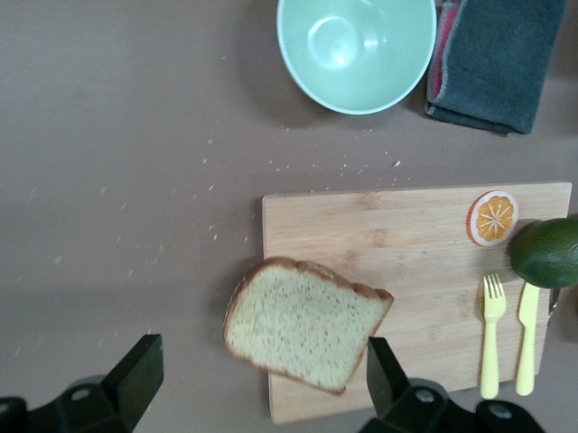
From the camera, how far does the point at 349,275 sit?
1.107 feet

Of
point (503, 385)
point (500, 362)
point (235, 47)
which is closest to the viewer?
point (235, 47)

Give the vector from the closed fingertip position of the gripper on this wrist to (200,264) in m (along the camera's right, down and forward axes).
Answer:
(-0.073, -0.017, 0.156)

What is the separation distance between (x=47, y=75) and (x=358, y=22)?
0.807 feet

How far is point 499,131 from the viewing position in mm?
345

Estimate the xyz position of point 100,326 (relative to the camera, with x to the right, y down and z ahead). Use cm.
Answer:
(-17.2, 9.8, 31.3)

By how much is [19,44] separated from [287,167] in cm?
22.1

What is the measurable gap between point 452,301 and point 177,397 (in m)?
0.299

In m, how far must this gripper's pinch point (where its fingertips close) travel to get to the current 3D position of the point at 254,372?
0.220

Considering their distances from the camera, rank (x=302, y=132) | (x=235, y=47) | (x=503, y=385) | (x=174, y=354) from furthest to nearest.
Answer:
(x=503, y=385)
(x=174, y=354)
(x=302, y=132)
(x=235, y=47)

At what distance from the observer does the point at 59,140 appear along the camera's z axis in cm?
27.3

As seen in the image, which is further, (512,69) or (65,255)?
(512,69)

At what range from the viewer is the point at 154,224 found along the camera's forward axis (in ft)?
0.994

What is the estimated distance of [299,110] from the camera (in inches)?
12.04

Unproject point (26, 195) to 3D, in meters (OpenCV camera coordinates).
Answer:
(-0.212, -0.018, 0.277)

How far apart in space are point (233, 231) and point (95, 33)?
0.188 m

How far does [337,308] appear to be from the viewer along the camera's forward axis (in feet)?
1.053

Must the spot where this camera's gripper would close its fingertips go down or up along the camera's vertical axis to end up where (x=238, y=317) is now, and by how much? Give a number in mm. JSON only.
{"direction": "down", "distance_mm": 26}

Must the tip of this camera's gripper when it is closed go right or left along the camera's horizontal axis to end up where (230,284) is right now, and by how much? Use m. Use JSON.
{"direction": "left", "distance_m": 0.046}

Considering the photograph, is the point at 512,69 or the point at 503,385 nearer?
the point at 512,69

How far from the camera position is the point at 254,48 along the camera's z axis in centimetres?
28.7

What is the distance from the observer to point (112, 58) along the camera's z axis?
268 millimetres

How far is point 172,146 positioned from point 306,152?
0.115 m

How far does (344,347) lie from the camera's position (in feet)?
1.091

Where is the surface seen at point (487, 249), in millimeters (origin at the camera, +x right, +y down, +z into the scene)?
(205, 33, 362)

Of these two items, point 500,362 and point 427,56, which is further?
point 500,362

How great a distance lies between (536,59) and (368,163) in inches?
7.18
